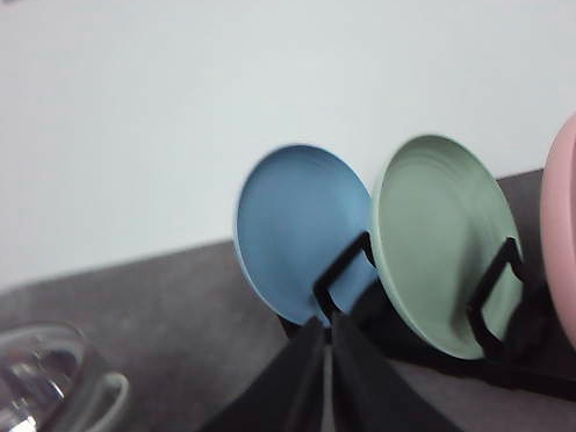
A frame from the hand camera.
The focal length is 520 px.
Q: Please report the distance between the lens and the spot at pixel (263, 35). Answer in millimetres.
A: 737
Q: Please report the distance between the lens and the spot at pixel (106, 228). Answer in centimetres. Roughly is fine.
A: 97
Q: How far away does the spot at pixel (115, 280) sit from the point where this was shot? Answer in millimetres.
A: 924
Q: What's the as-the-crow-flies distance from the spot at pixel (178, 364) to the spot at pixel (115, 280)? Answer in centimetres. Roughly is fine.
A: 34
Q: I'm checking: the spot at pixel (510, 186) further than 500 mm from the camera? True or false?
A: true
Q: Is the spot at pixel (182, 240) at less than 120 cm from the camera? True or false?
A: true
